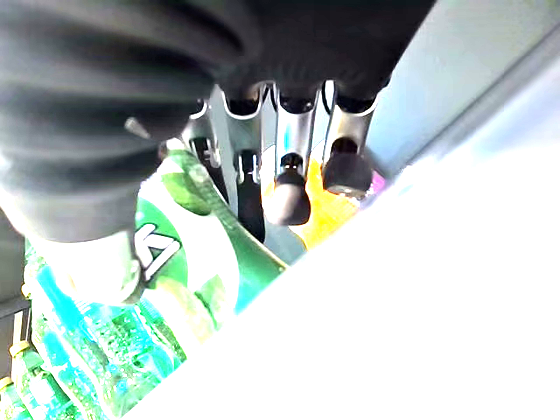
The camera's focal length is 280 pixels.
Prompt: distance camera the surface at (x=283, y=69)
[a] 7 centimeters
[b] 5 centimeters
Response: [a]

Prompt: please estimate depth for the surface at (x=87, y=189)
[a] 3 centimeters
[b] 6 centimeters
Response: [b]

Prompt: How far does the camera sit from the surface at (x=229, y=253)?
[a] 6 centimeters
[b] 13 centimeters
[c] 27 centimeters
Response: [b]

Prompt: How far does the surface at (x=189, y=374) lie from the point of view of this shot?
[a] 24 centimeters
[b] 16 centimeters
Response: [b]

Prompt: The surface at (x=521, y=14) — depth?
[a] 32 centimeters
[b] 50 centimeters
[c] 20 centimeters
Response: [c]

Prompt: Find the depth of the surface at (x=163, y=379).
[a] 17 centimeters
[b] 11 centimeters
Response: [a]

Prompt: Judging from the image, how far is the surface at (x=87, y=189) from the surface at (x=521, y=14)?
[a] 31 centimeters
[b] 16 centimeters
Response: [a]

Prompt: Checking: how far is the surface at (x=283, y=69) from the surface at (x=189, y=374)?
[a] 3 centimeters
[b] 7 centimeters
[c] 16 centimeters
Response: [c]

